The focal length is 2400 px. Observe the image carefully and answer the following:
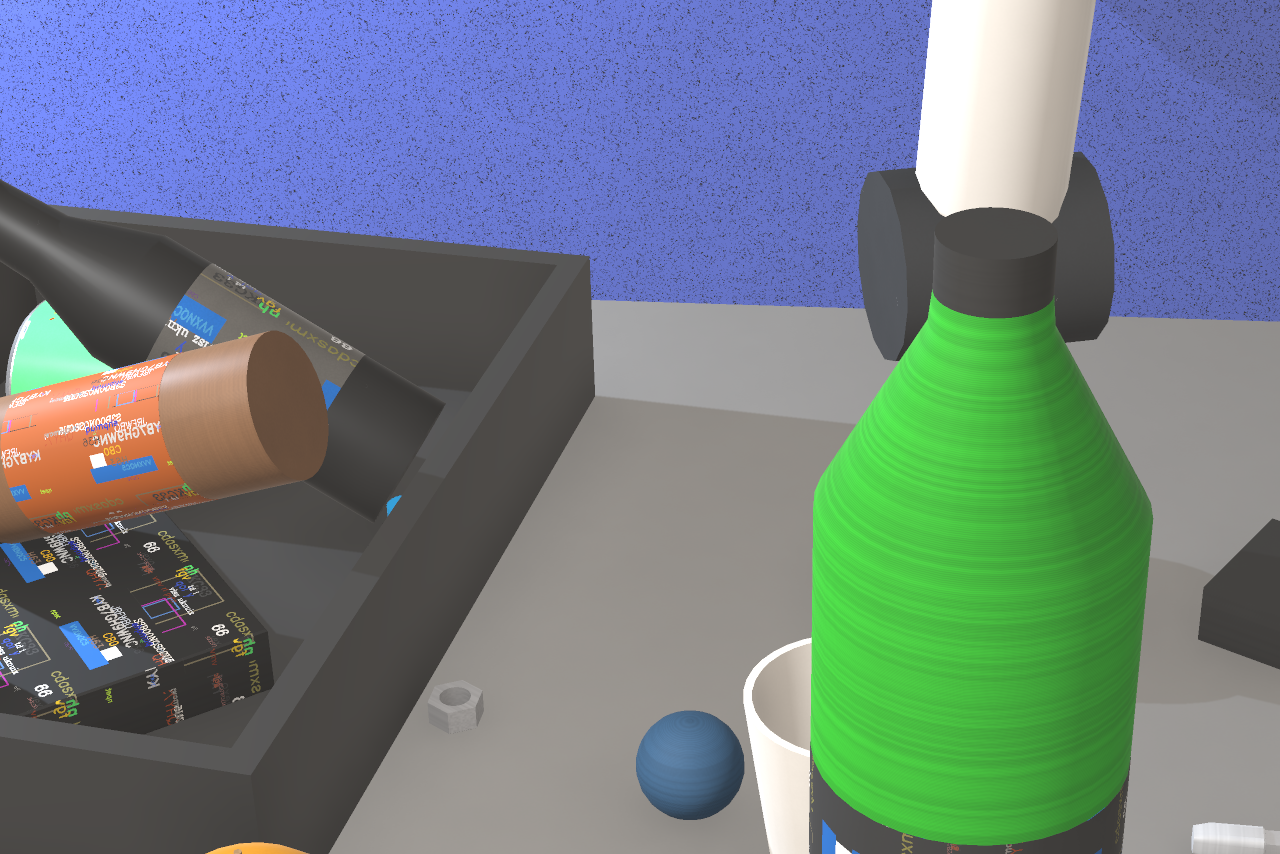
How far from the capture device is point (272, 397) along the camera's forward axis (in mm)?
931

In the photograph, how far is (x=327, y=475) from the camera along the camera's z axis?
100.4cm

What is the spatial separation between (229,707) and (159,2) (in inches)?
28.46

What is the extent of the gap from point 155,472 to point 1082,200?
0.37m

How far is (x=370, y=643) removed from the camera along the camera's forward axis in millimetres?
891

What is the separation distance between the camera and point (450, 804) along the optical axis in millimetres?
895

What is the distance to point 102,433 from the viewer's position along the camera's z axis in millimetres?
938

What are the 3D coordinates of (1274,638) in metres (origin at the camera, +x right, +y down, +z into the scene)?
(0.251, 0.084, 0.950)

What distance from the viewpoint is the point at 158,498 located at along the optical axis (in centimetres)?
94.6

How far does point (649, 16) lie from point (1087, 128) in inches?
11.17

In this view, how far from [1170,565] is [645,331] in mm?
317

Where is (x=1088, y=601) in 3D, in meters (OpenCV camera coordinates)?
(0.112, 0.043, 0.598)

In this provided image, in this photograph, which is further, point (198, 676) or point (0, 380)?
point (0, 380)

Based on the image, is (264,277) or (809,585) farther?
(264,277)

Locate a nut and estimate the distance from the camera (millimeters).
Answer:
(455, 706), 930 millimeters

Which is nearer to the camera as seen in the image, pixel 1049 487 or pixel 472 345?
pixel 1049 487

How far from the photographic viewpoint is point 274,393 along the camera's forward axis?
93.3 centimetres

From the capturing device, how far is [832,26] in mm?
1495
